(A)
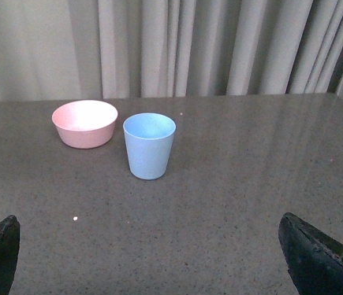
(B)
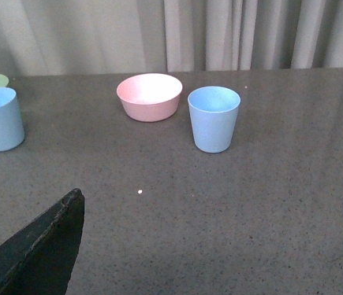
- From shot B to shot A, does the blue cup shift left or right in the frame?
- Left
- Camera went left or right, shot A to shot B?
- Left
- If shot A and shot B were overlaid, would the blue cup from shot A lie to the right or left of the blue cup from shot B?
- Left
